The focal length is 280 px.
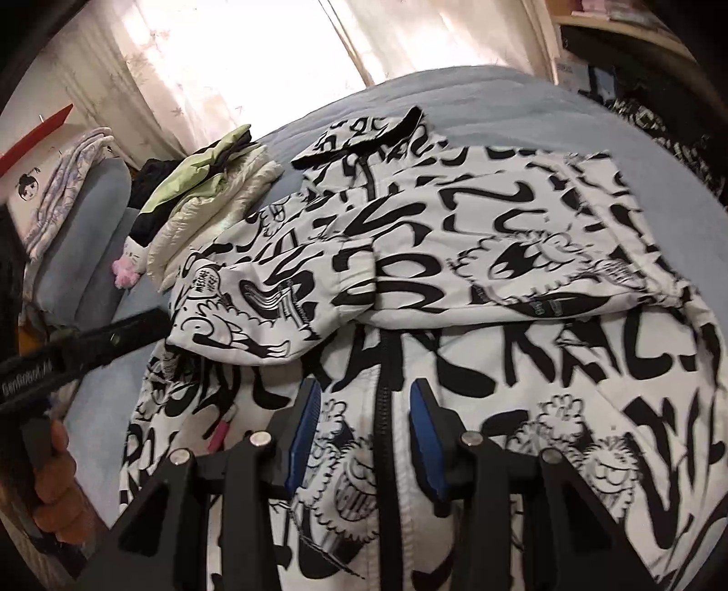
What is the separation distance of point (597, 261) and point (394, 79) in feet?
3.866

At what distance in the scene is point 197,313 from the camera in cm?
21.1

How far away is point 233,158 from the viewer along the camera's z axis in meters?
0.470

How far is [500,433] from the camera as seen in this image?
13.6 cm

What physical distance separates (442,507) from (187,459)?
0.404 feet

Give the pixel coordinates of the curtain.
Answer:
[219, 59]

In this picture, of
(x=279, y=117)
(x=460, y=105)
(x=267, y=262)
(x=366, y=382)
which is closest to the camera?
(x=366, y=382)

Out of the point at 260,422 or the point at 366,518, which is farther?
the point at 260,422

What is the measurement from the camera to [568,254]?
0.191m

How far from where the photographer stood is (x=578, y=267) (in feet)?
0.589

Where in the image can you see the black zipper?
(387, 409)

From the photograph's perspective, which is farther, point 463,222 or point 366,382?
point 463,222

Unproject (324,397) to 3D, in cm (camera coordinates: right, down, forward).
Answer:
(-2.9, 6.2, 19.6)

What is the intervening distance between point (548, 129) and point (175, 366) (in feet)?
2.181

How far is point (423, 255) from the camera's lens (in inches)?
10.17

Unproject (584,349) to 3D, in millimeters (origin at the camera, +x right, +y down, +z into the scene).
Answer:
(150, 25, 147)

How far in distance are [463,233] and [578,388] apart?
0.179 m

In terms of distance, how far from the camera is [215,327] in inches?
8.38

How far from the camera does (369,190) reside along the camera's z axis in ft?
1.210
